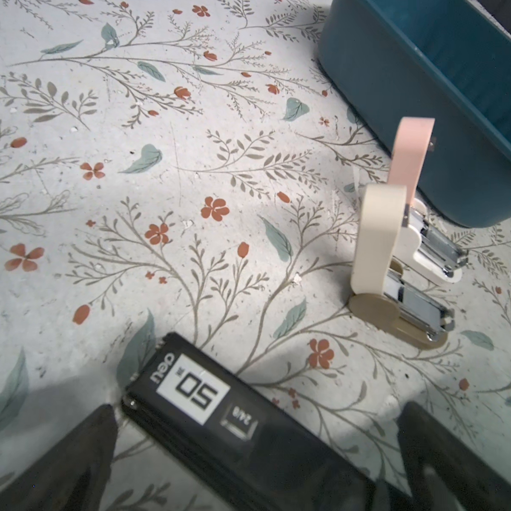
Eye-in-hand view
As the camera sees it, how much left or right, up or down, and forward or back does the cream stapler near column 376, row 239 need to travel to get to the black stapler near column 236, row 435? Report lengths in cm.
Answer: left by 5.6; down by 5.8; back by 3.0
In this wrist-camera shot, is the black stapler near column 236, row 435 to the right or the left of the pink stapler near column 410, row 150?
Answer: left
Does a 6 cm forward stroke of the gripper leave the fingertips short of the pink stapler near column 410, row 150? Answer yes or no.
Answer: Yes
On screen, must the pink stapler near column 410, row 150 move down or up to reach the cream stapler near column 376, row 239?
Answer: down
